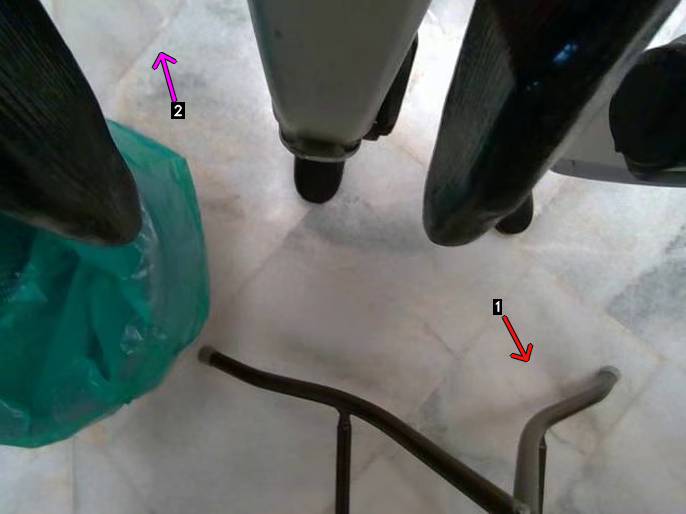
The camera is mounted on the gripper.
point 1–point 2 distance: 71.0 centimeters
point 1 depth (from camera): 67.5 centimeters
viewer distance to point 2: 61.8 centimeters
